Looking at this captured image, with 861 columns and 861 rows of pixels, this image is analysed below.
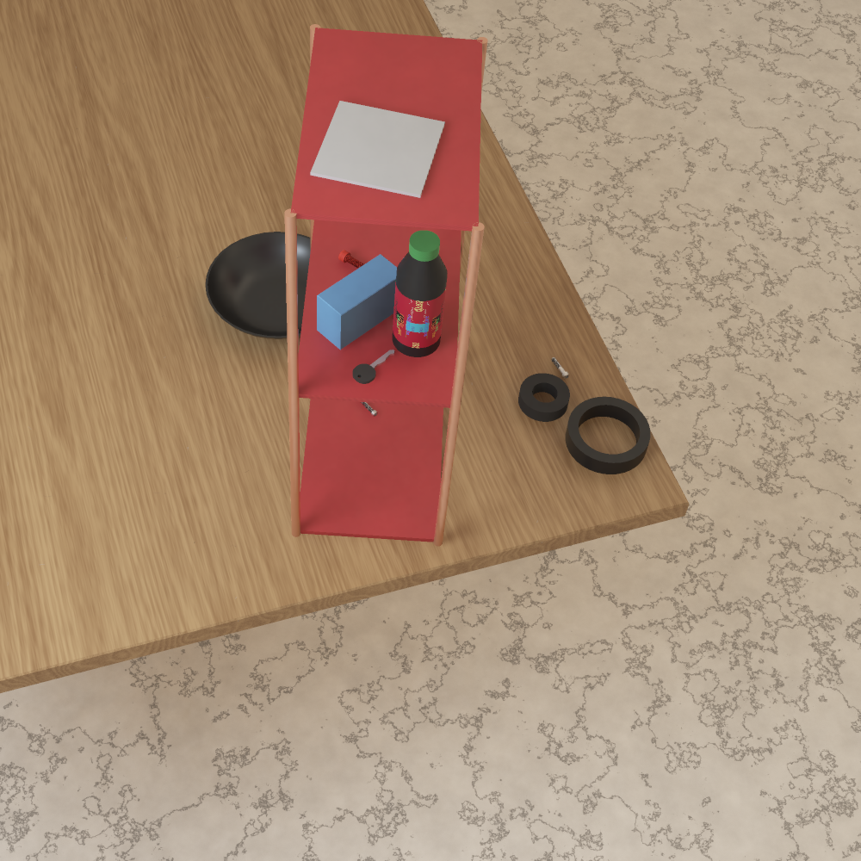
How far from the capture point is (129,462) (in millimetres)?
1723

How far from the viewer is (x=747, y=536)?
9.174ft

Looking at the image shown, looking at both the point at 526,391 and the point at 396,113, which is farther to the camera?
the point at 526,391

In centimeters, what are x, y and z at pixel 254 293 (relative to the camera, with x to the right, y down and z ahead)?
(-23.1, -18.0, 189.4)

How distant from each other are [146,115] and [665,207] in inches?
61.66

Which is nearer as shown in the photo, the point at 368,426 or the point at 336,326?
the point at 336,326

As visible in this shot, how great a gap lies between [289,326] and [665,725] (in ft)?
4.679

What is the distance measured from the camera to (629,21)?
12.294 ft

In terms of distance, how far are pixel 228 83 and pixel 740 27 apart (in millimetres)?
2030

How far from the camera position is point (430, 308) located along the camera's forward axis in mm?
1453

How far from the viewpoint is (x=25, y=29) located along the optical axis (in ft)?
7.190

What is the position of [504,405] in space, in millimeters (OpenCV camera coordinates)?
(92, -31, 1813)

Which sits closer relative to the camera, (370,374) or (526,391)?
(370,374)

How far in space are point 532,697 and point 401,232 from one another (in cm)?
118.8

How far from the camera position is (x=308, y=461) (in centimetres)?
173.4

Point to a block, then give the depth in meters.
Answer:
(357, 302), 1.477 meters

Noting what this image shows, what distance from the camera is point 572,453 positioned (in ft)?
5.803

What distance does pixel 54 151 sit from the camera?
2.037m
